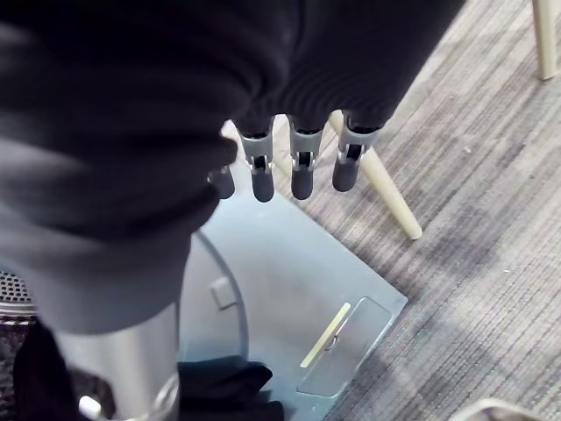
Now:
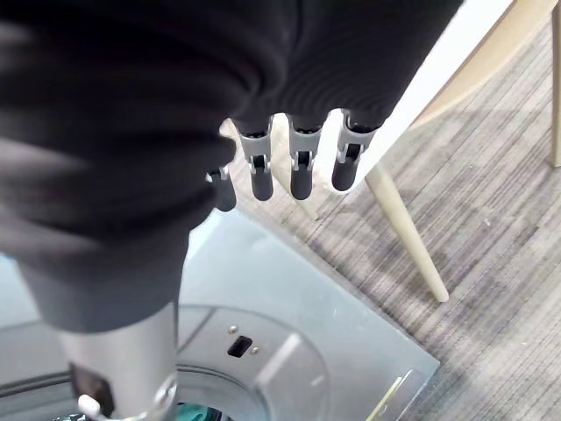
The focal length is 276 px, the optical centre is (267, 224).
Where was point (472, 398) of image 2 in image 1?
[446, 337]
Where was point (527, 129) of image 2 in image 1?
[513, 48]
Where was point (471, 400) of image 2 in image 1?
[444, 339]
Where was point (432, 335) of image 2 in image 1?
[403, 275]
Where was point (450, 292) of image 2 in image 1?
[425, 228]
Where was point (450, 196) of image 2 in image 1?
[429, 130]
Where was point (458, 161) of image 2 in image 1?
[438, 94]
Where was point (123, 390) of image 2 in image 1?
on the gripper
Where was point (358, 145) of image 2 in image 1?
on the gripper
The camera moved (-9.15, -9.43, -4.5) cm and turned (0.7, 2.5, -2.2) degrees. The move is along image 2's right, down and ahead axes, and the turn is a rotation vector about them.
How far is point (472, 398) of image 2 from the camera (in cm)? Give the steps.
Match in image 1: (446, 337)
Lens distortion: small
Without the rotation = (446, 337) rotated by (-0.7, -2.5, 2.2) degrees = (426, 344)
Disparity in y = 344 - 398 = -54 px
Pixels from centre = 344 - 224 = 120 px
Depth = (focal length * move down - pixels from centre * move ahead) / disparity = (276 * (-9.43) - 120 * (-4.5)) / (-54) = (-2602.68 - (-540)) / (-54) = -2062.68 / (-54) = 38.2 cm
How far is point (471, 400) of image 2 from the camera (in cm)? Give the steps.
Match in image 1: (444, 339)
Lens distortion: small
Without the rotation = (444, 339) rotated by (-0.7, -2.5, 2.2) degrees = (424, 346)
Disparity in y = 346 - 400 = -54 px
Pixels from centre = 346 - 224 = 122 px
Depth = (focal length * move down - pixels from centre * move ahead) / disparity = (276 * (-9.43) - 122 * (-4.5)) / (-54) = (-2602.68 - (-549)) / (-54) = -2053.68 / (-54) = 38.0 cm
